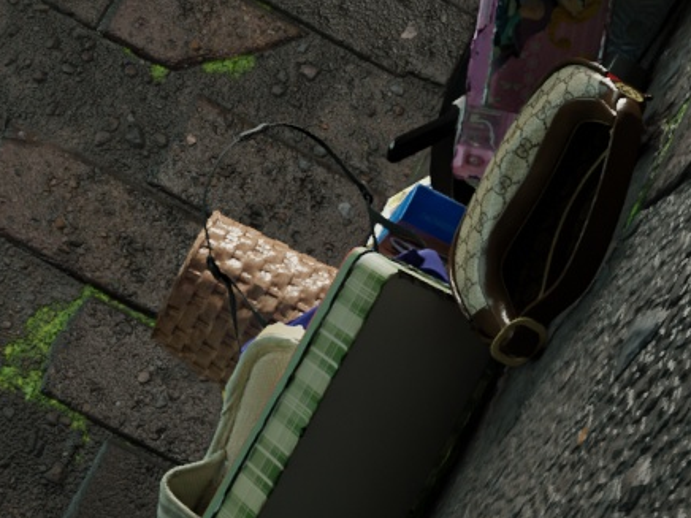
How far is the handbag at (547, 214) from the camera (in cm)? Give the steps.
Opposite edges: (635, 89), (489, 351)
Physical size ≈ 16.3 cm
Size in the image = sqrt((635 - 489)^2 + (351 - 89)^2) = 300 px
Focal length ≈ 1450 px
Distance = focal length * physical size / size in the image = 1450 * 16.3 / 300 = 78.8 cm
